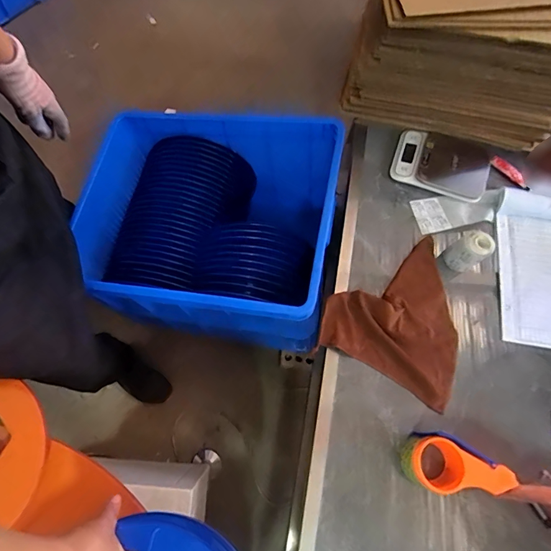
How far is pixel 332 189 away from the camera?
848 mm

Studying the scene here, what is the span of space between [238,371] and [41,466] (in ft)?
2.02

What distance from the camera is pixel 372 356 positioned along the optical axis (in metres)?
0.72

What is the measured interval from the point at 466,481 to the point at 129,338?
2.790ft

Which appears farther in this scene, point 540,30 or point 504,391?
point 504,391

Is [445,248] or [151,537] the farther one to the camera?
[445,248]

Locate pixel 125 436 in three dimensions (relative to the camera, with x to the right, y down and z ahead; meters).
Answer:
(-0.435, 0.465, 1.069)

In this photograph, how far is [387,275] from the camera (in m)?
0.77

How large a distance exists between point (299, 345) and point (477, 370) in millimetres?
435

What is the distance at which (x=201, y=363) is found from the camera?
3.752 ft

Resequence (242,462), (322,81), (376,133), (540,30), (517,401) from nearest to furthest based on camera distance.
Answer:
(540,30) < (517,401) < (376,133) < (242,462) < (322,81)

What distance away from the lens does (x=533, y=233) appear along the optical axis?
2.741 feet

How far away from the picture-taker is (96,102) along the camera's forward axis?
5.529 ft

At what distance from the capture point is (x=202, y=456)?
1.05m

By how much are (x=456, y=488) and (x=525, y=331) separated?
328mm

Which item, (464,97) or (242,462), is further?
(242,462)

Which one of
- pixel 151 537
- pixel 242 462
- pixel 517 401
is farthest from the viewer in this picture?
pixel 242 462

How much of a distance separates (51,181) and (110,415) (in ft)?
2.48

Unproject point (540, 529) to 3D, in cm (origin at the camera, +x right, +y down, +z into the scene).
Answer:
(43.8, 42.2, 66.7)

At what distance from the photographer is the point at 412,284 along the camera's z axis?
767 mm

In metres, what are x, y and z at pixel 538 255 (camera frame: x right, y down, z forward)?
(0.543, -0.042, 0.826)

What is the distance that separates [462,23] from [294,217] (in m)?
0.63

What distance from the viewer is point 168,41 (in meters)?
1.82
